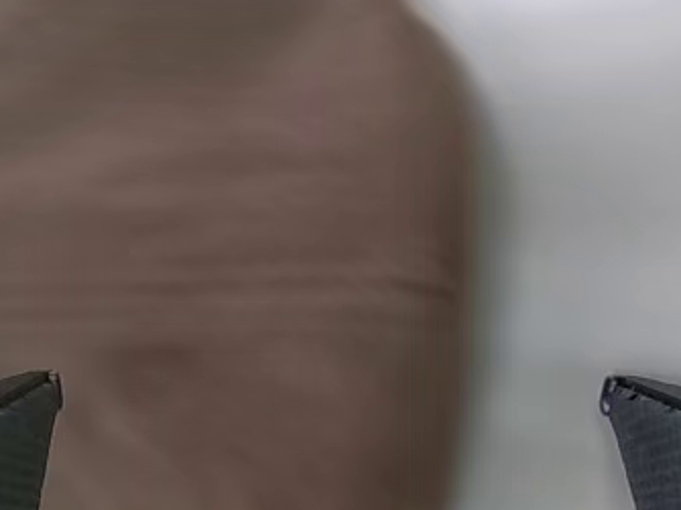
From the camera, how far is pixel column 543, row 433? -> 11.0 cm from the camera.
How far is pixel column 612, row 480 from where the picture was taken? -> The depth is 10.5 cm.
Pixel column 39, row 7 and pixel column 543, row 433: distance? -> Close to 10.8 cm.
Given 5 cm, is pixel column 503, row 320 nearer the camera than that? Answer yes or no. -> No.
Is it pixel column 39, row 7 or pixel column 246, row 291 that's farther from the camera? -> Farther: pixel column 39, row 7
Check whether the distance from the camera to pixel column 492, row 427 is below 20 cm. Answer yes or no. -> Yes.
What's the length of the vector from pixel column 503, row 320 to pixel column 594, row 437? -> Looks like 2.0 cm.
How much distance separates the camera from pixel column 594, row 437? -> Estimated at 10.7 cm.
